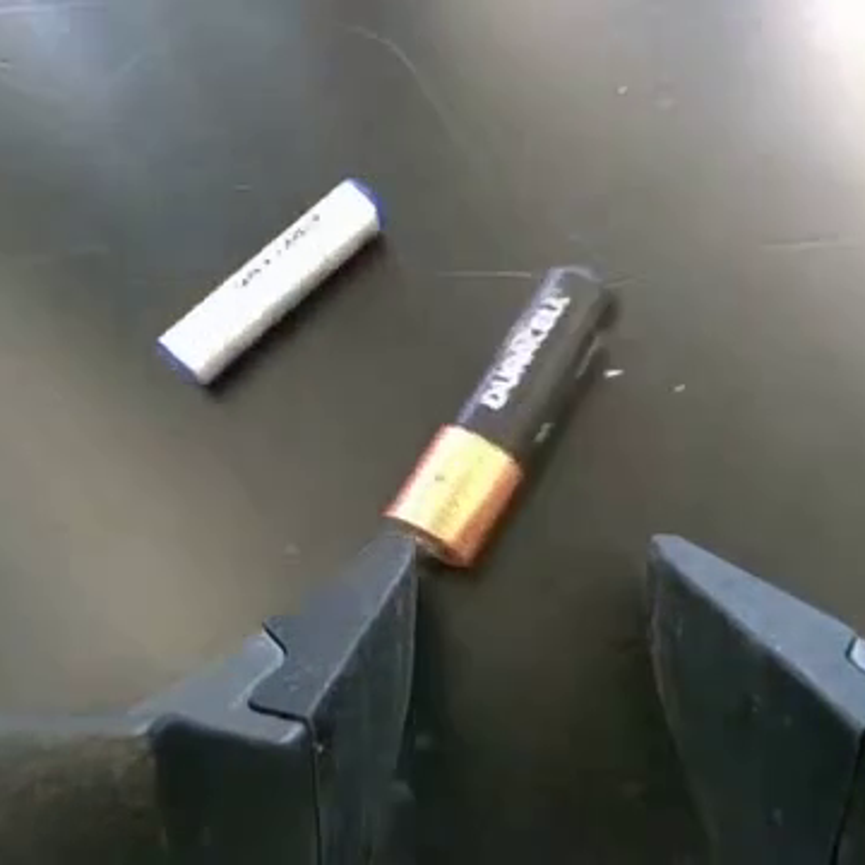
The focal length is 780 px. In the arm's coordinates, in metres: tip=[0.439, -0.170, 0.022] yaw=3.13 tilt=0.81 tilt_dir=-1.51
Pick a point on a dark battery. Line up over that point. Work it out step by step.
Dark battery: pixel (503, 414)
Going straight down, the gripper lands at: (532, 584)
Gap right in the picture ≈ -0.003 m
Gap up in the picture ≈ 0.023 m
Picture right, in the arm's axes = (cos(yaw), sin(yaw)) = (cos(3.13), sin(3.13)) = (-1.000, 0.012)
Picture up, in the arm's axes = (-sin(yaw), cos(yaw)) = (-0.012, -1.000)
Move = gap right × picture right + gap up × picture up = -0.003 × (-1.000, 0.012) + 0.023 × (-0.012, -1.000) = (0.003, -0.023) m
Goal = tip + move = (0.439, -0.170) + (0.003, -0.023) = (0.442, -0.193) m
Length of the move = √(0.003² + (-0.023)²) = 0.023 m
Already lined up (within 0.02 m)? 0.023 ≥ 0.02, so no
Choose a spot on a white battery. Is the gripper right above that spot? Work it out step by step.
White battery: pixel (275, 279)
Going straight down, the gripper lands at: (532, 584)
Gap right in the picture ≈ -0.040 m
Gap up in the picture ≈ 0.048 m
Picture right, in the arm's axes = (cos(yaw), sin(yaw)) = (cos(3.13), sin(3.13)) = (-1.000, 0.012)
Picture up, in the arm's axes = (-sin(yaw), cos(yaw)) = (-0.012, -1.000)
Move = gap right × picture right + gap up × picture up = -0.040 × (-1.000, 0.012) + 0.048 × (-0.012, -1.000) = (0.039, -0.048) m
Goal = tip + move = (0.439, -0.170) + (0.039, -0.048) = (0.478, -0.218) m
Length of the move = √(0.039² + (-0.048)²) = 0.062 m
Lined up (within 0.02 m)? 0.062 ≥ 0.02, so no
